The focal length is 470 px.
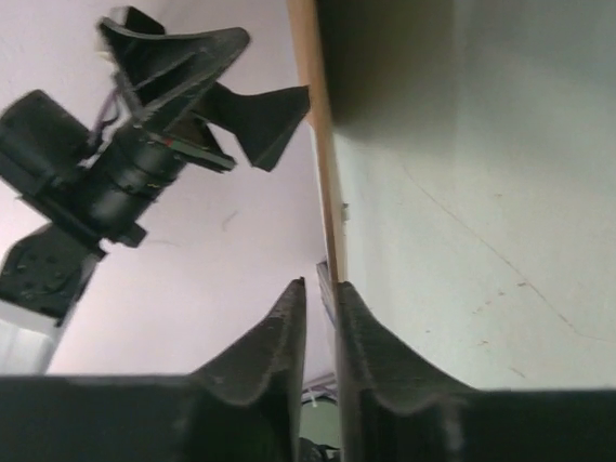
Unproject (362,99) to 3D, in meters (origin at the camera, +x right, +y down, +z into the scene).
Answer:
(0.038, -0.092, 0.326)

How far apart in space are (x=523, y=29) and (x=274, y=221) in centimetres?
54.6

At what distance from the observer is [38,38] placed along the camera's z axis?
0.48 m

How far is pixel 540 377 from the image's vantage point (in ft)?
0.63

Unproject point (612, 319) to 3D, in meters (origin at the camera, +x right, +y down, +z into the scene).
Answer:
(0.096, 0.028, 0.142)

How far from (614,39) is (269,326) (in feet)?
0.37

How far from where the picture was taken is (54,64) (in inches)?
19.68

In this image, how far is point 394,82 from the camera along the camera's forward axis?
26.1 cm

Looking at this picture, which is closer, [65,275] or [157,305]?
[65,275]

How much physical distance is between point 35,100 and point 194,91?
0.470ft

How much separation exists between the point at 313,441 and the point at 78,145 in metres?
0.59

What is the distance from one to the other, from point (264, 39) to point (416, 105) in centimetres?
35.0

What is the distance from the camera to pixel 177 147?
12.98 inches

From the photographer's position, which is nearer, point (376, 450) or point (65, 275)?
point (376, 450)

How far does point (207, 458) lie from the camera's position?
0.100 feet

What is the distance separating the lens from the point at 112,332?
2.330 ft

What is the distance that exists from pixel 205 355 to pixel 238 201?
297mm

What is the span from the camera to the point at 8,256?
1.198 feet

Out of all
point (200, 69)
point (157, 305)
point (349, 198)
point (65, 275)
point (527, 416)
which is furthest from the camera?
point (157, 305)

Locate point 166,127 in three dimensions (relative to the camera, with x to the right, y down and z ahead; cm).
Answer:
(-9.1, -6.7, 30.4)

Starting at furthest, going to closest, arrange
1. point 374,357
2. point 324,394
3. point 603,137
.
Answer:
point 324,394, point 603,137, point 374,357

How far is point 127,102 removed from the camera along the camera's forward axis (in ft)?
1.02

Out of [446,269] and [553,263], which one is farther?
[446,269]
